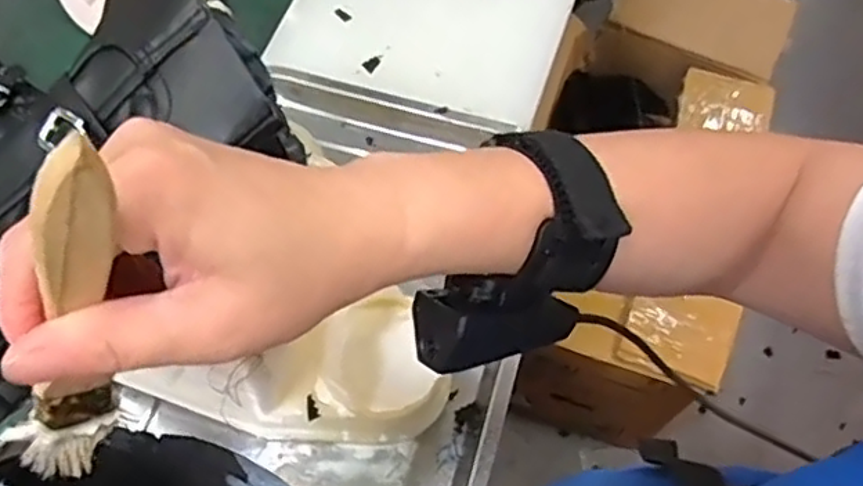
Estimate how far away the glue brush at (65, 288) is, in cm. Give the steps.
Opposite edges: (73, 130), (65, 478)
Actual span across the line of sight ~ 9.7 cm
Apparent span = sqrt((73 - 65)**2 + (478 - 130)**2) = 348 px
Focal length ~ 770 px
Depth = focal length * actual span / apparent span = 770 * 9.7 / 348 = 21.5 cm
